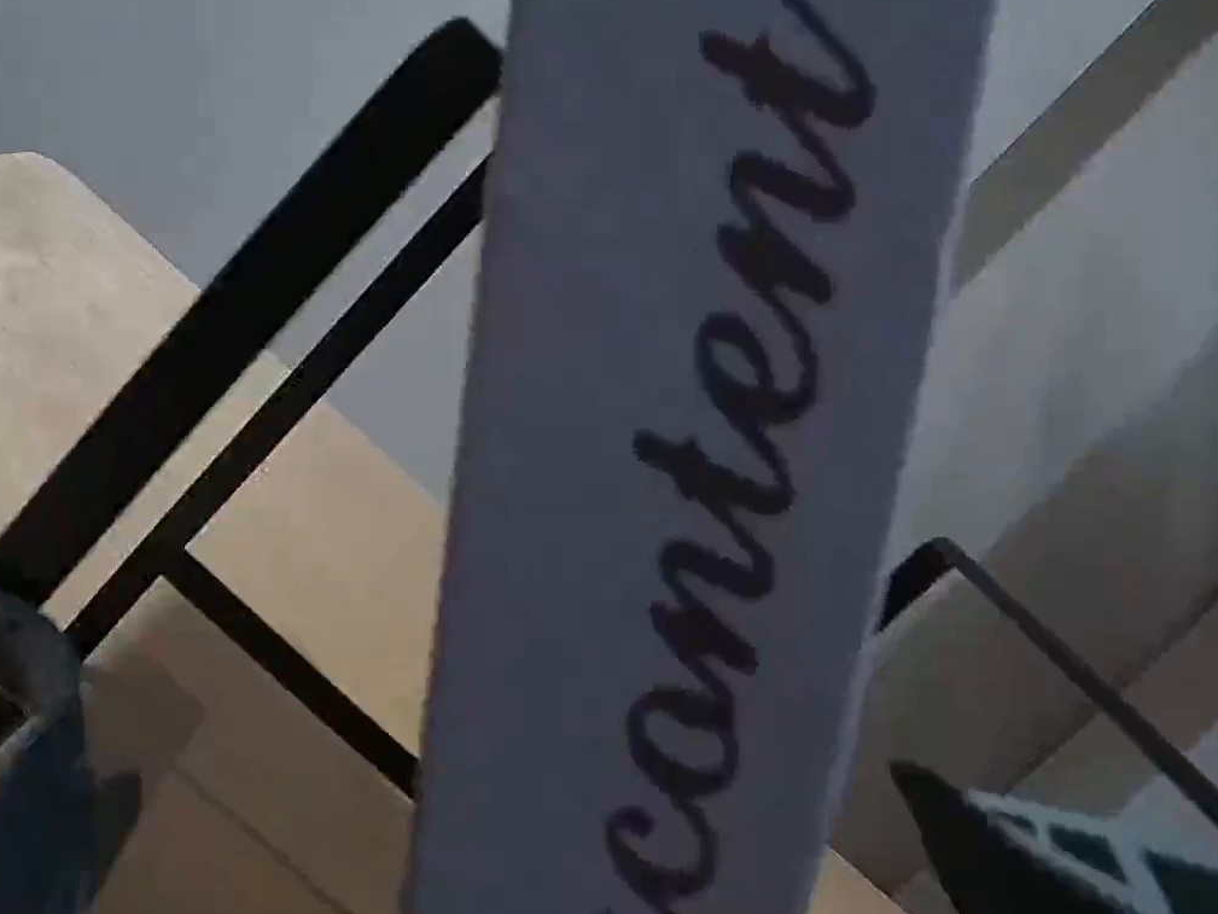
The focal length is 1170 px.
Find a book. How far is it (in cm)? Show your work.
Position in the image: (688, 542)
Edge pixels: (466, 340), (921, 399)
Size in the image = √((921 − 466)² + (399 − 340)²) = 459 px
Physical size ≈ 3.0 cm
Distance from the camera = focal length × physical size / size in the image = 1170 × 3.0 / 459 = 7.6 cm
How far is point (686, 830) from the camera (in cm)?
8.3
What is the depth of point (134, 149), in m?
1.420
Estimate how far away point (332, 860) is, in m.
0.248
